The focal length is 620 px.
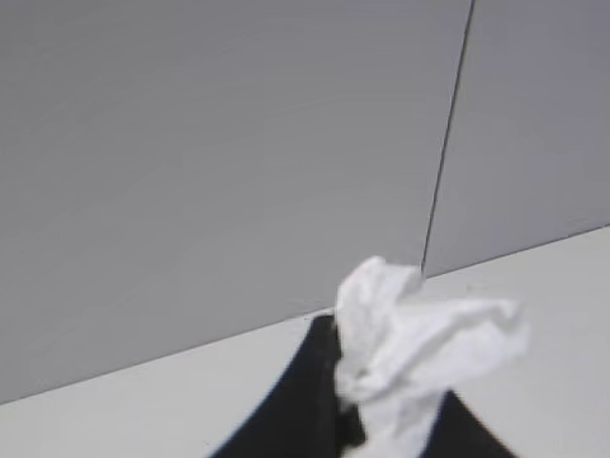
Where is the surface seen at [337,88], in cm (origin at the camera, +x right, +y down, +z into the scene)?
(2.0, -8.6, 37.6)

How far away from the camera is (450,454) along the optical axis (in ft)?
0.242

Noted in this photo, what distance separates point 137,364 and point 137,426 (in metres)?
0.050

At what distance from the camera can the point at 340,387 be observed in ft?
0.302

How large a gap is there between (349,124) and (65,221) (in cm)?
17.6

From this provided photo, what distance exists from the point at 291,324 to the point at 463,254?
159mm

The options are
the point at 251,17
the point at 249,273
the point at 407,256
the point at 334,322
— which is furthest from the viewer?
the point at 407,256

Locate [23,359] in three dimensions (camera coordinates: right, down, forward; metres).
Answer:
(-0.168, 0.078, 0.395)

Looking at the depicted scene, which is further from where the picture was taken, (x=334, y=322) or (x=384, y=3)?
(x=384, y=3)

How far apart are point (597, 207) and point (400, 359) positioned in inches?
21.03

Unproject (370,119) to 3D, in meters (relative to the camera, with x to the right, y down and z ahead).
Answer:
(0.043, -0.071, 0.400)

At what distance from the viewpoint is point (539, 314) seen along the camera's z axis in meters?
0.485

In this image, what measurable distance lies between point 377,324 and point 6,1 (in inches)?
9.92

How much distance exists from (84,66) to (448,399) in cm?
27.6

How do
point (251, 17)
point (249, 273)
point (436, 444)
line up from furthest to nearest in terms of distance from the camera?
point (249, 273), point (251, 17), point (436, 444)

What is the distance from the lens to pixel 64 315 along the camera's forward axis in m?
0.388

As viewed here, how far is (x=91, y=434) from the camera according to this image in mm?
392

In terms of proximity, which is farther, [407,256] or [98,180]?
[407,256]

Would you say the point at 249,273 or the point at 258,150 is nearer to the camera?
the point at 258,150

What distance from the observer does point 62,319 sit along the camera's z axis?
38.9cm

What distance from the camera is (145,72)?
324mm

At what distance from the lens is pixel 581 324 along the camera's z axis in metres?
0.476

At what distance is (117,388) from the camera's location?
0.420 metres
